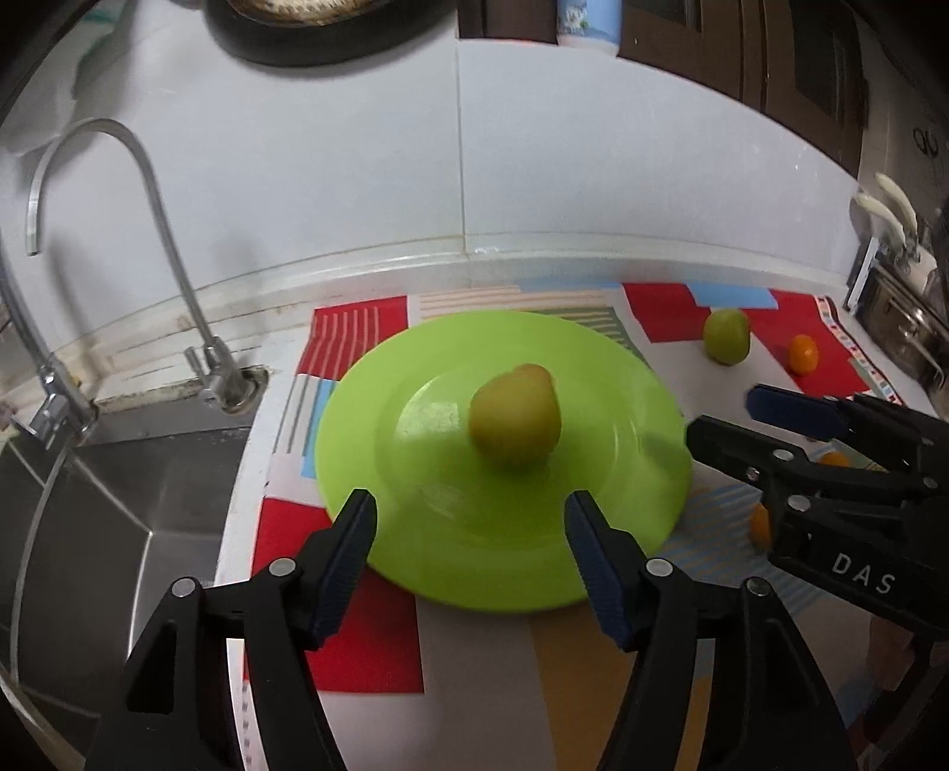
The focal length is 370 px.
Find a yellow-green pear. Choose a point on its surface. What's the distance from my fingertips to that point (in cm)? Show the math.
Where the fingertips would meet: at (469, 497), depth ≈ 13.1 cm
Yellow-green pear: at (515, 410), depth ≈ 16.9 cm
Forward = object depth − fingertip depth = 16.9 − 13.1 = 3.8 cm
Right of the fingertips ≈ 2.1 cm
Down from the fingertips ≈ -3.1 cm
Total distance = √(forward² + right² + down²) = √(3.8² + 2.1² + (-3.1)²) = 5.3 cm
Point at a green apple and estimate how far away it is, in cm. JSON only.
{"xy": [726, 333], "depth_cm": 24.6}
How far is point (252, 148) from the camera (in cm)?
21.0
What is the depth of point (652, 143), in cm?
25.0
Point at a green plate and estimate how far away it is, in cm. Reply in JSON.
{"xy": [469, 534], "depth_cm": 17.0}
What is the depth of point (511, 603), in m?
0.137
